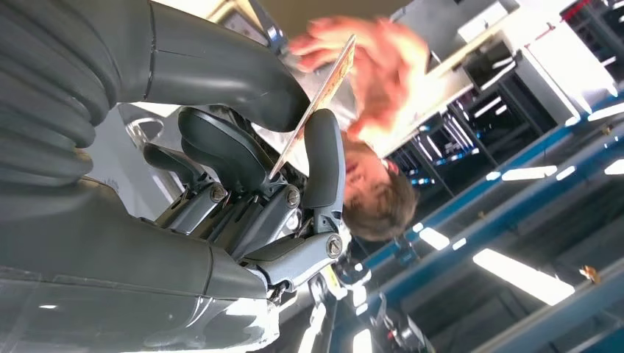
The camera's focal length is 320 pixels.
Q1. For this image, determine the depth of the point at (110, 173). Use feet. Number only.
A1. 4.5

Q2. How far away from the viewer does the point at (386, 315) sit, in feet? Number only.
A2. 7.0

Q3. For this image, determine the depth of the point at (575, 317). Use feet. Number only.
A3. 6.3

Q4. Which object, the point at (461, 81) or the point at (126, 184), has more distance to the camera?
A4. point at (461, 81)

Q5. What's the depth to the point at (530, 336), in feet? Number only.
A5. 6.5

